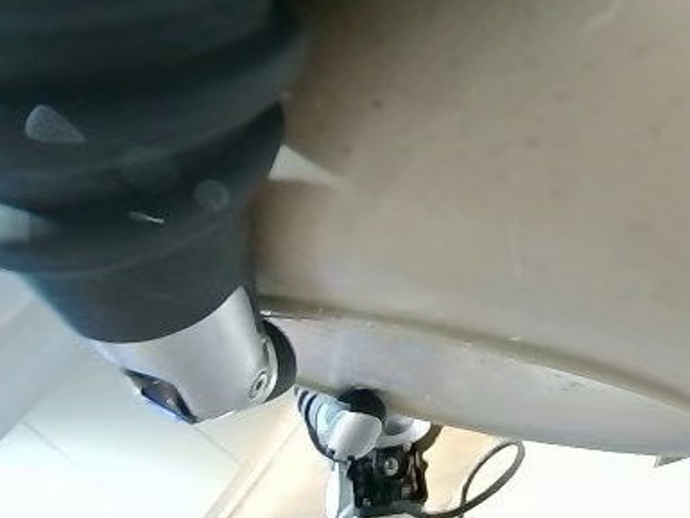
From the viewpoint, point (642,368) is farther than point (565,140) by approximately 2 cm.
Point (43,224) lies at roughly 7 cm from the camera.
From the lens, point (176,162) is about 7 cm away.
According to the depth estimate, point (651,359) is 11 cm from the camera.
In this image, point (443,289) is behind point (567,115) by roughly 2 cm.
